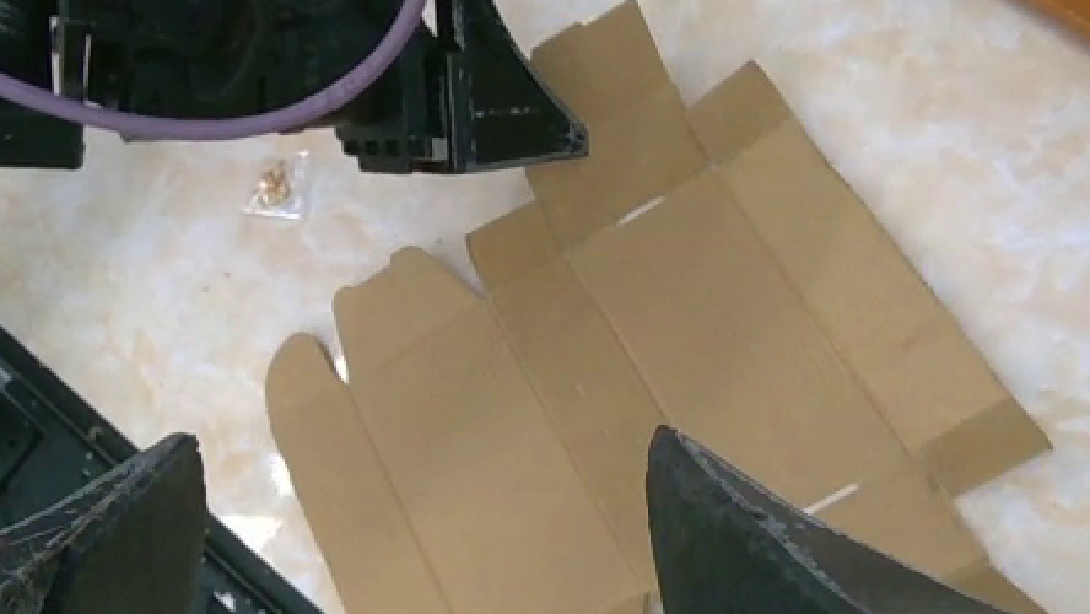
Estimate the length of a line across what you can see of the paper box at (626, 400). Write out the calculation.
Physical span ~ 33.0 cm
Edges: (315, 530), (920, 278)
Span in the image = sqrt((920 - 315)**2 + (530 - 278)**2) = 655 px
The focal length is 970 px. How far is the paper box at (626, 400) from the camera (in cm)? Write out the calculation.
Depth = focal length * physical span / span in the image = 970 * 33.0 / 655 = 48.9 cm
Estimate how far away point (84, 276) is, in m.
0.606
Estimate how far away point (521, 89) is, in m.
0.416
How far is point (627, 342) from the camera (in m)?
0.495
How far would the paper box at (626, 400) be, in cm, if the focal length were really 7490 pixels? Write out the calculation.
Depth = focal length * physical span / span in the image = 7490 * 33.0 / 655 = 377.4 cm
